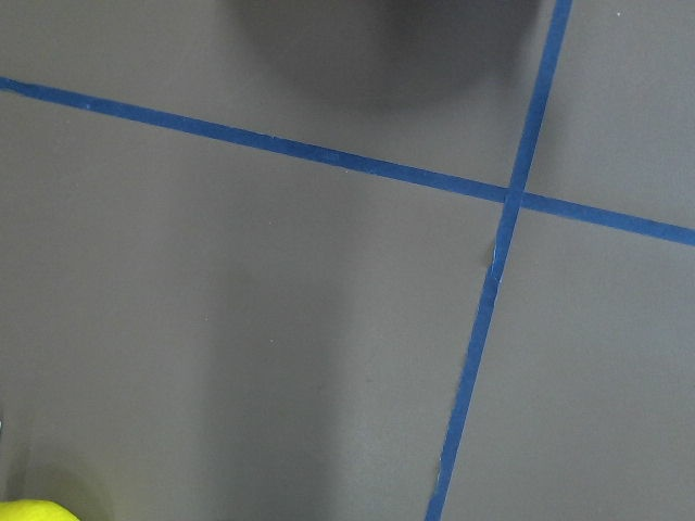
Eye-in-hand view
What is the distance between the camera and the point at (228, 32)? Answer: 32.8 centimetres
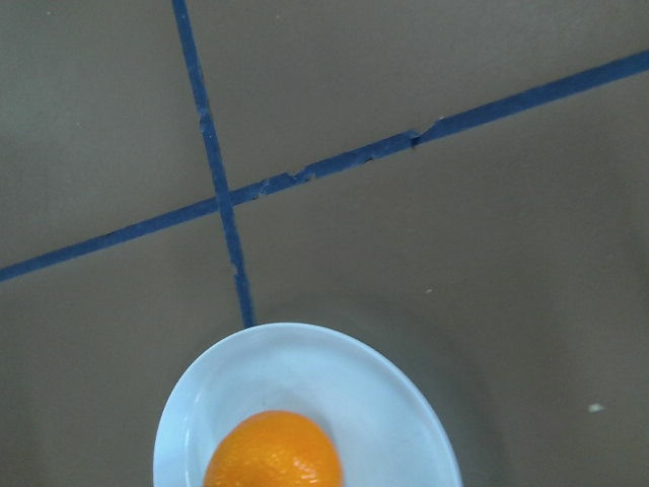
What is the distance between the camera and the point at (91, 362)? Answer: 33.9 centimetres
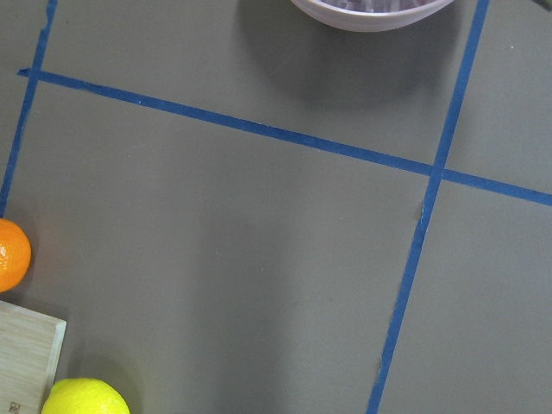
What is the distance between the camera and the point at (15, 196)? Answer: 40.1 centimetres
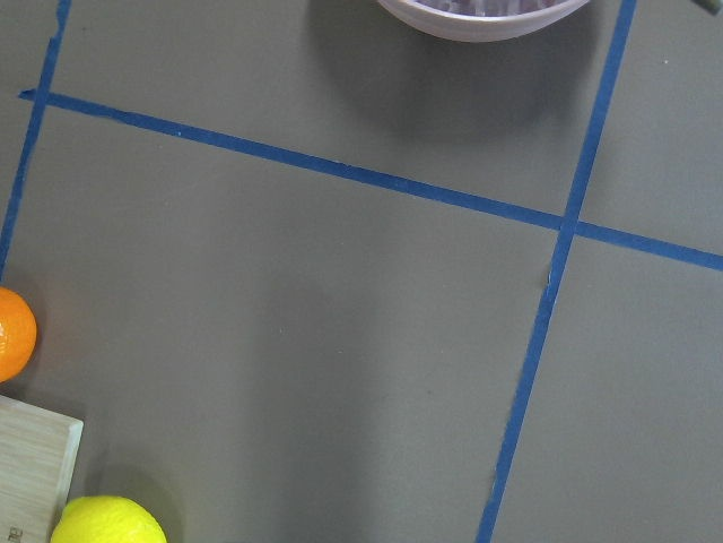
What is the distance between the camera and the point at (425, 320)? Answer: 37.4 centimetres
